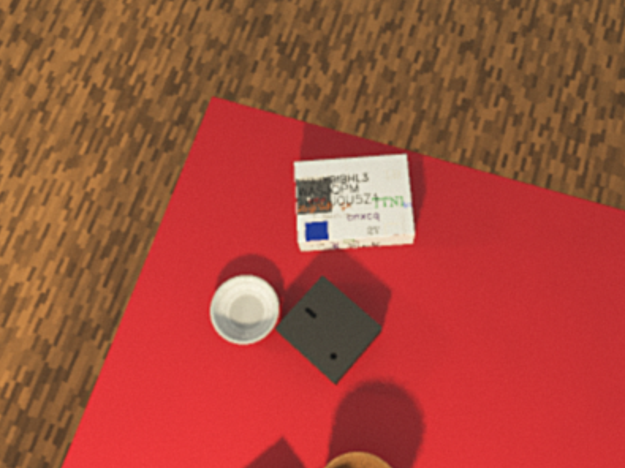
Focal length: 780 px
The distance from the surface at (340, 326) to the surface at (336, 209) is 14.9 centimetres.
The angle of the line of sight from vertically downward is 16 deg.
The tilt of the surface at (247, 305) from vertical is 90 deg.
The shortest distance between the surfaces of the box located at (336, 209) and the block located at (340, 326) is 4.3 centimetres.
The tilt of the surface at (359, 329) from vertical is 90 deg.
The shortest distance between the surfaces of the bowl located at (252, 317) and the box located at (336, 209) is 6.3 centimetres.
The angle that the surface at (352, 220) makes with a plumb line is 90 deg.
